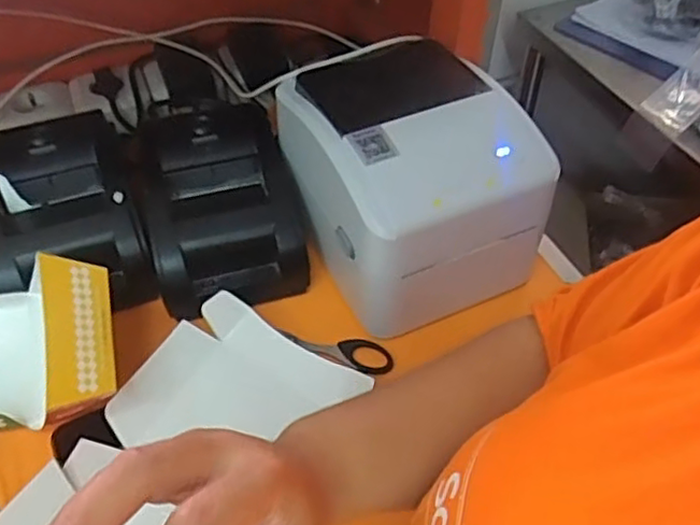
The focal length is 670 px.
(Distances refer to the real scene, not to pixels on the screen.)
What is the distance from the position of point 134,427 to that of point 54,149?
26.3cm

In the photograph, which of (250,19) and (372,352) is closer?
(372,352)

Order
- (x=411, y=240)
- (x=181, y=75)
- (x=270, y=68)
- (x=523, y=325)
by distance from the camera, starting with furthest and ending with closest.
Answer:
(x=270, y=68) → (x=181, y=75) → (x=411, y=240) → (x=523, y=325)

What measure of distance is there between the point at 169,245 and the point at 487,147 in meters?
0.269

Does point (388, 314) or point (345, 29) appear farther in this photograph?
point (345, 29)

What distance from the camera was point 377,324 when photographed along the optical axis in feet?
1.890

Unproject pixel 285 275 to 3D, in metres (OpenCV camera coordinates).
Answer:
(-0.057, 0.012, 0.594)

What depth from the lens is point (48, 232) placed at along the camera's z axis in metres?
0.566

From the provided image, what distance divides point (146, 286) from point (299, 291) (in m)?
0.134

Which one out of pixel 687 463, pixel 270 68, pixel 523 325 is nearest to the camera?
pixel 687 463

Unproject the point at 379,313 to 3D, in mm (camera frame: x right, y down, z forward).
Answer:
(24, 43, 567)

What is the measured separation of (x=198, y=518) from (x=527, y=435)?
13.8 cm

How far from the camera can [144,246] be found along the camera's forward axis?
58.3 centimetres

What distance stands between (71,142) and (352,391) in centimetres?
33.4

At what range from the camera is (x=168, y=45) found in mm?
744

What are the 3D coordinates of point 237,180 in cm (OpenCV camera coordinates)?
(-9.9, -7.2, 59.5)

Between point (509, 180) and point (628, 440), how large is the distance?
293 millimetres

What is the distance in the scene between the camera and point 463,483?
0.288m

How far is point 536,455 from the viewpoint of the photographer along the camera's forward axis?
0.267m

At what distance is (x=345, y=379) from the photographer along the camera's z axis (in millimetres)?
519

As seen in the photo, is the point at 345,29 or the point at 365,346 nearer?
the point at 365,346

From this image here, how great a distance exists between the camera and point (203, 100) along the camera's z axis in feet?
2.315

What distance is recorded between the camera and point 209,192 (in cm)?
58.8
